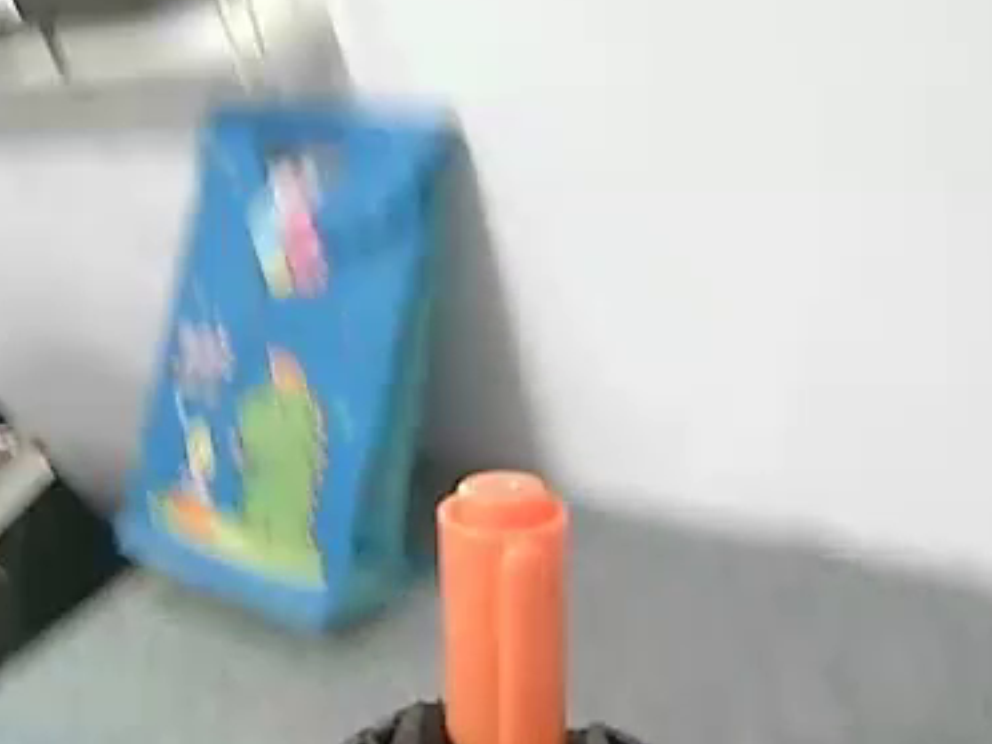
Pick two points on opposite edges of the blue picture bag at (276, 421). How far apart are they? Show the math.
Real span ≈ 30.3 cm
Endpoints: (258, 606), (307, 107)
Span in the image = √((307 − 258)² + (606 − 107)²) = 501 px
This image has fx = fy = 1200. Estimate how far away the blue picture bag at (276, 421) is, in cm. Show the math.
Depth = focal length × real span ÷ span in the image = 1200 × 30.3 ÷ 501 = 72.6 cm
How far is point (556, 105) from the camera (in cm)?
60.1
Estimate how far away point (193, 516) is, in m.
0.792
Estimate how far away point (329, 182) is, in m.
0.716
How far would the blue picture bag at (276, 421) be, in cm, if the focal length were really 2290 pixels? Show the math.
Depth = focal length × real span ÷ span in the image = 2290 × 30.3 ÷ 501 = 138.5 cm
